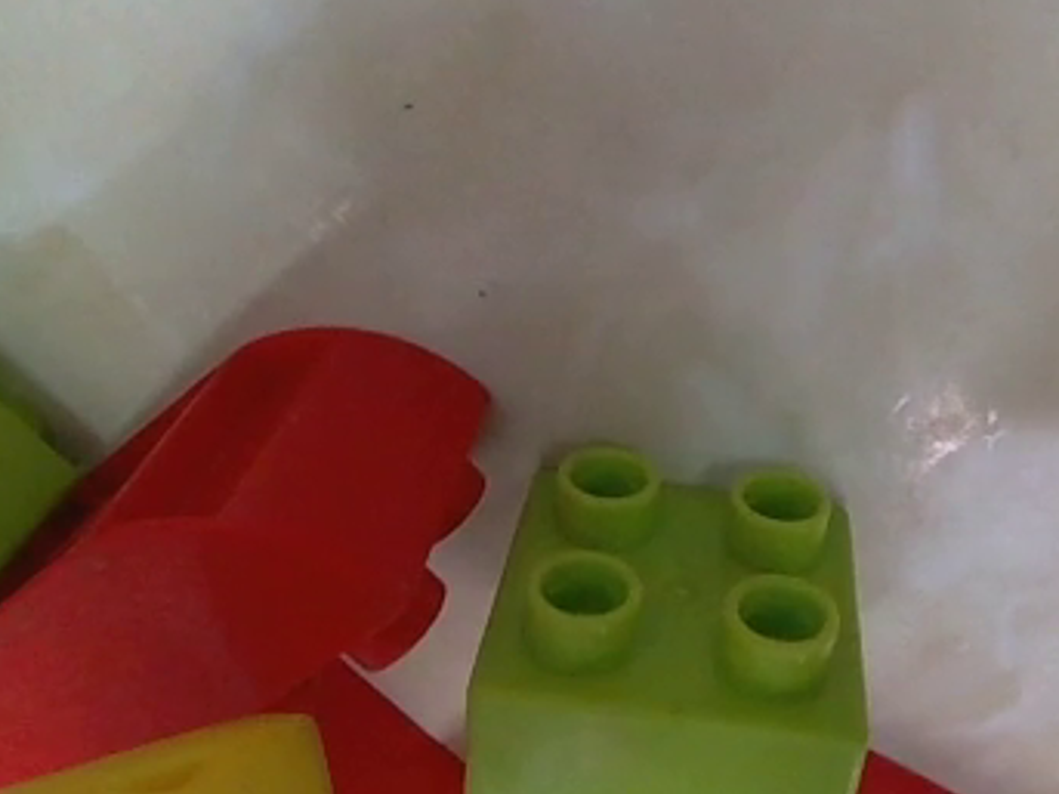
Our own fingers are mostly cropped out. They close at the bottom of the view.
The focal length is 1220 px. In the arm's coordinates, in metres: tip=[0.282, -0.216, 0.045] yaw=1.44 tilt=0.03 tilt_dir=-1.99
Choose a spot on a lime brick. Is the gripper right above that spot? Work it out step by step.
Lime brick: at (668, 718)
Spot straight below the gripper: (716, 765)
Gap right in the image ~ -0.004 m
Gap up in the image ~ 0.005 m
Image right, in the arm's axes = (cos(yaw), sin(yaw)) = (cos(1.44), sin(1.44)) = (0.130, 0.991)
Image up, in the arm's axes = (-sin(yaw), cos(yaw)) = (-0.991, 0.130)
Move = gap right * image right + gap up * image up = -0.004 * (0.130, 0.991) + 0.005 * (-0.991, 0.130) = (-0.005, -0.003) m
Goal = tip + move = (0.282, -0.216) + (-0.005, -0.003) = (0.277, -0.219) m
Distance to move = sqrt((-0.005)**2 + (-0.003)**2) = 0.006 m
Lined up (within 0.02 m)? 0.006 < 0.02, so yes
